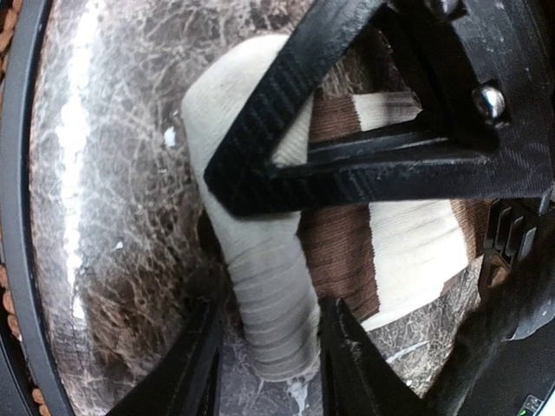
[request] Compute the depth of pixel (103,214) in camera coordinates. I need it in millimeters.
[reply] Its depth is about 75 mm.
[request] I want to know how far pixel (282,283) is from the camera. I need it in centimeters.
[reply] Around 7.8 cm.
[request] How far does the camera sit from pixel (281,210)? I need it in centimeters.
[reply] The camera is 6.8 cm from pixel (281,210).
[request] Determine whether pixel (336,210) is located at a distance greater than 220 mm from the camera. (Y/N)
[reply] N
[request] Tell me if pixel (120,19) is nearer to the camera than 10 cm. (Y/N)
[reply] Y
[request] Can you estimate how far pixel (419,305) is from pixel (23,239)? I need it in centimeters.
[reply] Around 15.0 cm.
